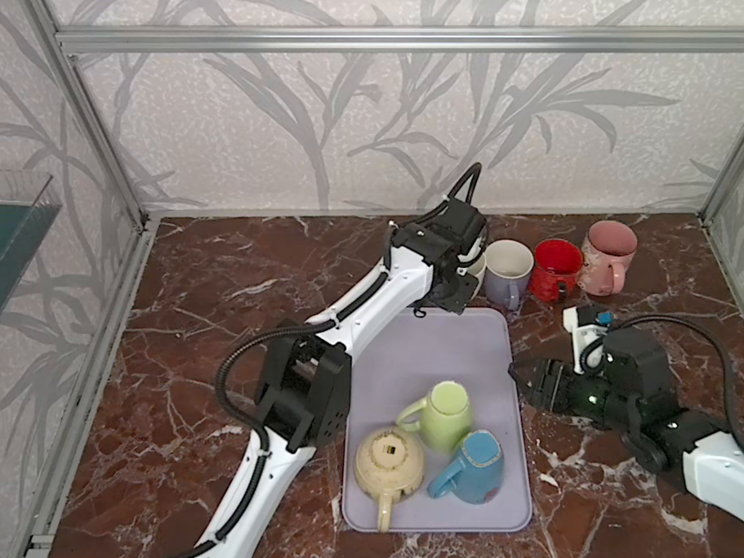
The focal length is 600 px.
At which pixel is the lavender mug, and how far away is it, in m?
(506, 272), 1.103 m
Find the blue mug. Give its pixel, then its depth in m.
(478, 474), 0.802 m
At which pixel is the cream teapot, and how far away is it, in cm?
(389, 466), 81.2 cm
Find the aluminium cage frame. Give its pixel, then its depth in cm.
(74, 44), 96.1 cm
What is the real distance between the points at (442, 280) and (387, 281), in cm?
11.0
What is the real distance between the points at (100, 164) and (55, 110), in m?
0.148
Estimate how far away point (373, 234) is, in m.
1.218
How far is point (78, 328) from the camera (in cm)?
106.1
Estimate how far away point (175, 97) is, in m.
1.070
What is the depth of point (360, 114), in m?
1.105
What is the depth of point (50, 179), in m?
0.774
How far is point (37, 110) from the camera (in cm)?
95.5
